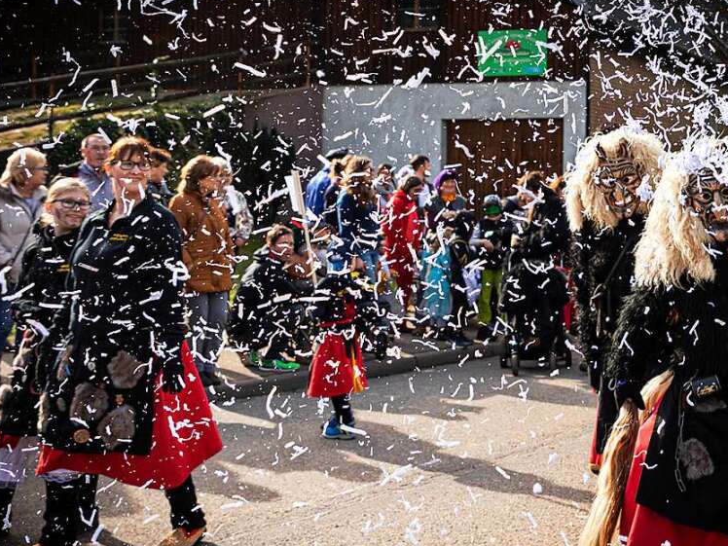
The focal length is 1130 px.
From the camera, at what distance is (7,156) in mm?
20790

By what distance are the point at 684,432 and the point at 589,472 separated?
249cm

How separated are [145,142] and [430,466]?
9.52 ft

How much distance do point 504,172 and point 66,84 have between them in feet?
32.2

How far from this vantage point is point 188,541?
537 centimetres

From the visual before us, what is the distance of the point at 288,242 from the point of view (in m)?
11.1

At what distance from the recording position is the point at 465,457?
731cm

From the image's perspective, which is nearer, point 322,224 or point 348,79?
point 322,224

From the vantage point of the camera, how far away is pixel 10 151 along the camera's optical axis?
20712mm

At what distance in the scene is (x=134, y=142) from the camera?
5.35 metres

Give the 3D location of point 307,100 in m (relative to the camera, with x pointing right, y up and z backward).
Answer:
(-1.26, 3.81, -25.21)

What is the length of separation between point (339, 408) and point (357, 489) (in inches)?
59.8

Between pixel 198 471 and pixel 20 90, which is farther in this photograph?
pixel 20 90

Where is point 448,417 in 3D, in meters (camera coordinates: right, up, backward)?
(0.66, -1.12, -8.80)

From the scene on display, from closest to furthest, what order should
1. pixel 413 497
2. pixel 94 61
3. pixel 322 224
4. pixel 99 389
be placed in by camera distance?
1. pixel 99 389
2. pixel 413 497
3. pixel 322 224
4. pixel 94 61

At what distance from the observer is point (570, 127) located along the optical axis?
2327 cm

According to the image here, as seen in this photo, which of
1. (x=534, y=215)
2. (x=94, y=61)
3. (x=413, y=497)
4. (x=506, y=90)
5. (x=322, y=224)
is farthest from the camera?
(x=94, y=61)

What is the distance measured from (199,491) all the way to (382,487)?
107cm

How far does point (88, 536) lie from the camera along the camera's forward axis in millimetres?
5649

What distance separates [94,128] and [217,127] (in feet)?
10.4

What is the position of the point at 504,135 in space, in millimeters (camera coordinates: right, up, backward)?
(2987, 2912, -24066)

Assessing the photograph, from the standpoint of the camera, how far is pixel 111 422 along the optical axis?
16.7 ft

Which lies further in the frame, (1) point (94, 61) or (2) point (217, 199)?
(1) point (94, 61)
